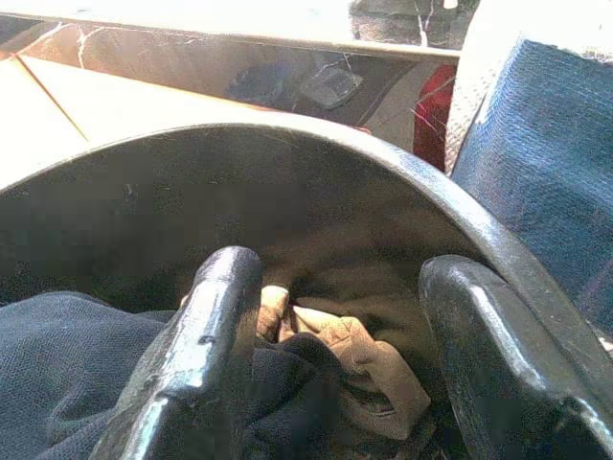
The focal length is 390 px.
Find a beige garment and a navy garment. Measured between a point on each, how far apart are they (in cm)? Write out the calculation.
Beige garment: at (377, 373), depth ≈ 20.0 cm
Navy garment: at (534, 162), depth ≈ 20.8 cm
Difference in the image plane ≈ 13.9 cm
Depth difference = 20.8 - 20.0 = 0.8 cm
Straight-line distance = √(difference in the image plane² + depth difference²) = √(13.9² + 0.8²) = 13.9 cm
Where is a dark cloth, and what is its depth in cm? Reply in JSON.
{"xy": [71, 350], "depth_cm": 13.1}
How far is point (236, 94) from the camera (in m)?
0.534
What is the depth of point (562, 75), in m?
0.170
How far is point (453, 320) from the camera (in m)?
0.088
